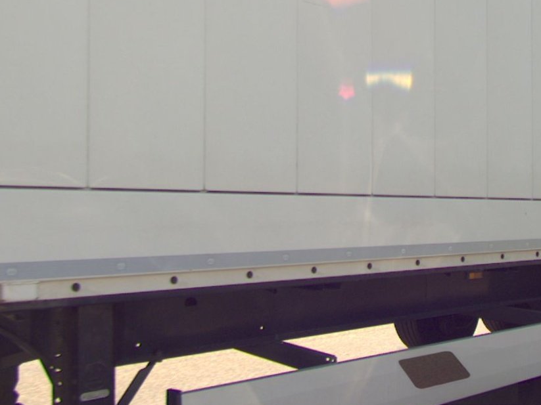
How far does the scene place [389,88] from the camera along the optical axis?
2.90 m

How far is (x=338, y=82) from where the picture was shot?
2715 millimetres

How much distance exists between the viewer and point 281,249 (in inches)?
94.2

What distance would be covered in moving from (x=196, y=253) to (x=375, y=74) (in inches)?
46.0

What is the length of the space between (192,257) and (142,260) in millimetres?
169

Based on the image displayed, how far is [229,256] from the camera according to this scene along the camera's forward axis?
2254mm

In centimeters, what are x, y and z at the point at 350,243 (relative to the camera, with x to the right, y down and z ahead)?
(33, 16, 259)

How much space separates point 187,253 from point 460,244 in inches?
53.3

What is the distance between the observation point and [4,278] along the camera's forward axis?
1.90 meters

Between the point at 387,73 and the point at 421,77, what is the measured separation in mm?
223

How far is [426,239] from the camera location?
2832 mm

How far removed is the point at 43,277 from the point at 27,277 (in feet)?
0.15

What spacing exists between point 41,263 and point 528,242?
2402 mm

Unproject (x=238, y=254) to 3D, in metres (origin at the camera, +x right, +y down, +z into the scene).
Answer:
(-0.10, 0.17, 2.27)

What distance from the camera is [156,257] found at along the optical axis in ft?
6.93

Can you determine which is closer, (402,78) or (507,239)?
(402,78)

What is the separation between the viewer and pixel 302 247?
2.58m

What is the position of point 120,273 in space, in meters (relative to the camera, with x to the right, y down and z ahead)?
(-0.46, 0.21, 2.12)

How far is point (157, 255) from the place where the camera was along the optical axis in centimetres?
222
